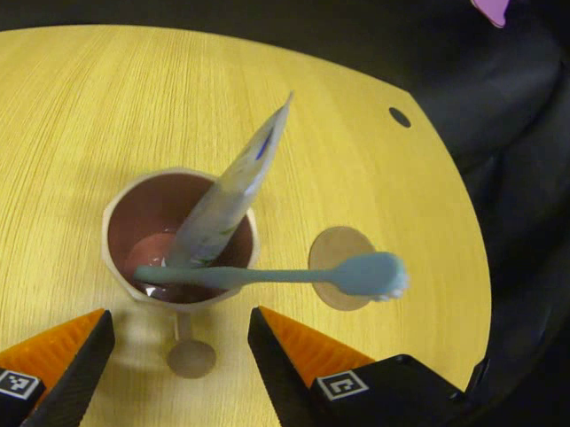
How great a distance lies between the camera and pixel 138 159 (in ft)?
0.754

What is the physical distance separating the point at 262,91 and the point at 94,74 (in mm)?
225

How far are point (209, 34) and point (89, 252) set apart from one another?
1.390 ft

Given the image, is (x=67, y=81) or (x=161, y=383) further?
(x=67, y=81)

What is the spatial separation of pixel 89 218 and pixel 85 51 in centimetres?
30.0

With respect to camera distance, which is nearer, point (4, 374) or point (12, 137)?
point (4, 374)

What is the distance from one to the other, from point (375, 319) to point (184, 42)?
0.489 meters

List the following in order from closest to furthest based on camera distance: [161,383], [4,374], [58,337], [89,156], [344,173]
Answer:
[4,374]
[58,337]
[161,383]
[89,156]
[344,173]

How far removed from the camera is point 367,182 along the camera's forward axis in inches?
13.82

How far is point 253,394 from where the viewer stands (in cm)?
18.4

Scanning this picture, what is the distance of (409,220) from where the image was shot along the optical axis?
14.14 inches

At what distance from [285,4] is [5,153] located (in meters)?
0.455

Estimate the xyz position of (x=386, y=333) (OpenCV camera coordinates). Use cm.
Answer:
(12.0, 14.0, 26.7)

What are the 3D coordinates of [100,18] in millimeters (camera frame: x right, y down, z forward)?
(-250, -358, 272)

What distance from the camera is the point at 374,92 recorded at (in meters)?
0.509

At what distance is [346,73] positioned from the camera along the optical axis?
49.9 cm

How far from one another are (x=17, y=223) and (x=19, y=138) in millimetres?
110

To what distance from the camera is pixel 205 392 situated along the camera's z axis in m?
0.170

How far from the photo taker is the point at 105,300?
16.5cm

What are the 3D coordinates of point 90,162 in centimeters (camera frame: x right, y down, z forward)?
(-16.9, -5.3, 20.5)

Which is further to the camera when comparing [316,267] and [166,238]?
[316,267]

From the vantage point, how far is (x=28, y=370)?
5.6 centimetres

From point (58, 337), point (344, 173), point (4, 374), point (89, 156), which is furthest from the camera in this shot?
point (344, 173)
